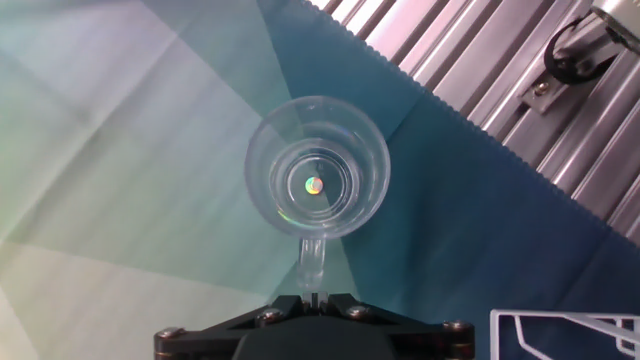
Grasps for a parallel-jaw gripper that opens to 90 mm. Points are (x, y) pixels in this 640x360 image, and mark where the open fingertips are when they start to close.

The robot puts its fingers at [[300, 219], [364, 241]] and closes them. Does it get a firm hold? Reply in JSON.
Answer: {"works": false, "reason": "slips"}

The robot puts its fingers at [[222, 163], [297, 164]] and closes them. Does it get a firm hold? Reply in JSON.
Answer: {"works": true}

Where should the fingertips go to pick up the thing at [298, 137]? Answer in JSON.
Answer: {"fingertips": [[234, 170], [281, 172]]}

